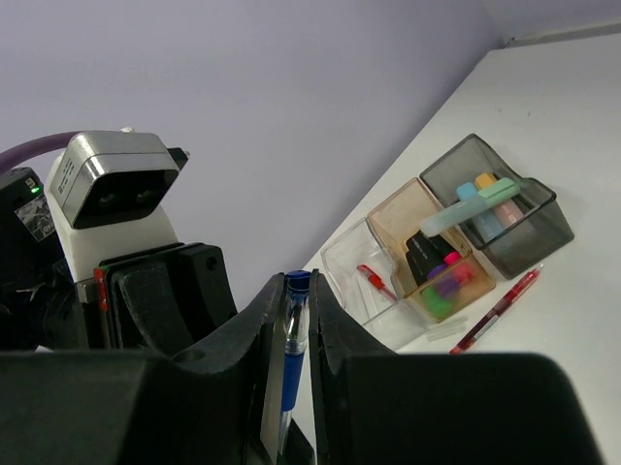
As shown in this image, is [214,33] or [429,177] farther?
[214,33]

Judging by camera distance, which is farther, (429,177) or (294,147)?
(294,147)

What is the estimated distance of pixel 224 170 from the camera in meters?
0.589

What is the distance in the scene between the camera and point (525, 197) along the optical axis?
38.9cm

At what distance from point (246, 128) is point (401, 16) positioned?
30.6cm

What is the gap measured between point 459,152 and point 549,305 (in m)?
0.206

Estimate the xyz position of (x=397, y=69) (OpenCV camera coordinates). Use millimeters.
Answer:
(141, -276, 632)

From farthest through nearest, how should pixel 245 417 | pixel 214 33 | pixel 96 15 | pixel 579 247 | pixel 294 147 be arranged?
pixel 294 147 → pixel 214 33 → pixel 96 15 → pixel 579 247 → pixel 245 417

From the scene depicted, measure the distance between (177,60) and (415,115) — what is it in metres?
0.398

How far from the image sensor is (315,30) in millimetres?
568

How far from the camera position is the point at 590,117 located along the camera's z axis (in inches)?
16.71

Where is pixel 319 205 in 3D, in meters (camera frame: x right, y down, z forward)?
(0.013, -0.051, 0.665)

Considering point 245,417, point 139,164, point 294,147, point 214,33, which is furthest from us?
point 294,147

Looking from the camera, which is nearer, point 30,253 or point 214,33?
point 30,253

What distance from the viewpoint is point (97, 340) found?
0.179 meters

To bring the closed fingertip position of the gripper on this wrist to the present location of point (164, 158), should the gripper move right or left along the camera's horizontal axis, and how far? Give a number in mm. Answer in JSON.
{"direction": "left", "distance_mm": 63}

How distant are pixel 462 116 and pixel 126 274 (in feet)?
1.868

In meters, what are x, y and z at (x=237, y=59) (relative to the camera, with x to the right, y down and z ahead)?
(-0.107, -0.251, 0.543)

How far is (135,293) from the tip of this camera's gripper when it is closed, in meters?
0.075

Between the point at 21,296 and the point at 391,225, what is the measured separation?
0.394 meters

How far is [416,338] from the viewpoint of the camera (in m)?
0.414

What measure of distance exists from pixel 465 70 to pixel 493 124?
20.1 centimetres

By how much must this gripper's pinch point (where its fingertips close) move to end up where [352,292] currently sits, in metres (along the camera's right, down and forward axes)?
(0.061, 0.059, 0.381)

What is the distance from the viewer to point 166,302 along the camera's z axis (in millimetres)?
178

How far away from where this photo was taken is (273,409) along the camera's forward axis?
10.1cm

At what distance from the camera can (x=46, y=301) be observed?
222mm

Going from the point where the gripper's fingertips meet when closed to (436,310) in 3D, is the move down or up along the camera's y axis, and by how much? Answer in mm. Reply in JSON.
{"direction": "down", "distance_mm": 57}
